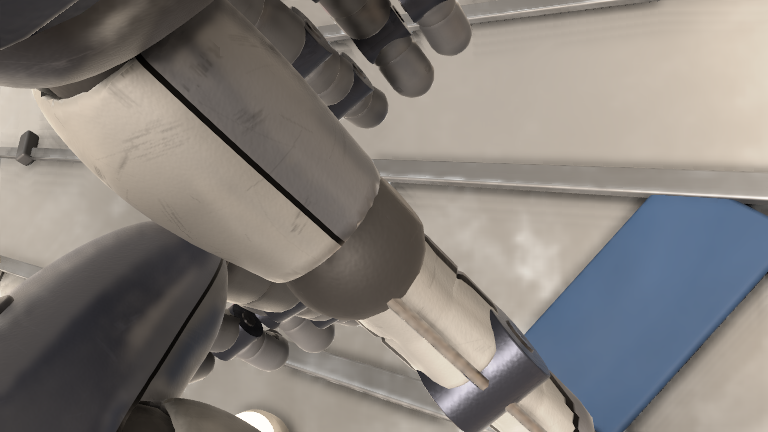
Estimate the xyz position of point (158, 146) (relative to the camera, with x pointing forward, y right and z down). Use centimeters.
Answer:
(7.9, -2.7, -0.8)

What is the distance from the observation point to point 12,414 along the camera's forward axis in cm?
7.9

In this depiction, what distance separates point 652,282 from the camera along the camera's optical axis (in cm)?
32.7

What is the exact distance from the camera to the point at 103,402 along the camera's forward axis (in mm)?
87

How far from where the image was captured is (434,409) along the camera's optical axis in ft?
1.163

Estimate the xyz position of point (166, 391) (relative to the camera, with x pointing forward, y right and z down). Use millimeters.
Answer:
(101, -33, 27)

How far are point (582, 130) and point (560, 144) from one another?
15 millimetres

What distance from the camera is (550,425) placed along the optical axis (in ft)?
0.388

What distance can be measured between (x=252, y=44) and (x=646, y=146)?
13.16 inches

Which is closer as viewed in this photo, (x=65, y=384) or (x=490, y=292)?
(x=65, y=384)

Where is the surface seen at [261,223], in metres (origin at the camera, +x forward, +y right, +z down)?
(0.086, -0.016, 0.001)

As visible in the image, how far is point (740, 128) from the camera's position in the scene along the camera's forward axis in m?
0.349

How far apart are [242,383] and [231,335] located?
262 millimetres

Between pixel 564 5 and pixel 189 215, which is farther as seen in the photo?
pixel 564 5

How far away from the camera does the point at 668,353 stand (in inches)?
12.05

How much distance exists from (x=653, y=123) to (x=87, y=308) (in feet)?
1.146

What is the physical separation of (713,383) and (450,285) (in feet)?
0.786

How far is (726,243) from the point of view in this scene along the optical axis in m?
0.317

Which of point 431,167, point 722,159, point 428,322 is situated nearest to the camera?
point 428,322

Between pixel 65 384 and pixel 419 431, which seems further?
pixel 419 431

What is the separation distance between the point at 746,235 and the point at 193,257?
281 mm

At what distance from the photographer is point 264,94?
8.2cm

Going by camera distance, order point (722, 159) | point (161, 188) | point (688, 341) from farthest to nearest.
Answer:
point (722, 159)
point (688, 341)
point (161, 188)
